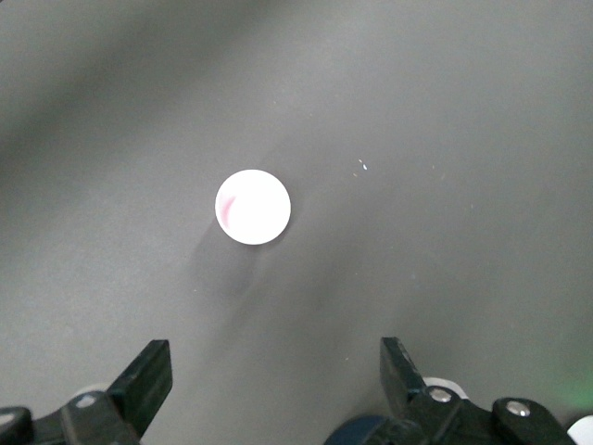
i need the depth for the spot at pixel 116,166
404 mm

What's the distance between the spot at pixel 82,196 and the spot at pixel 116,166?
48 mm

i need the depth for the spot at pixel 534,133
586 mm

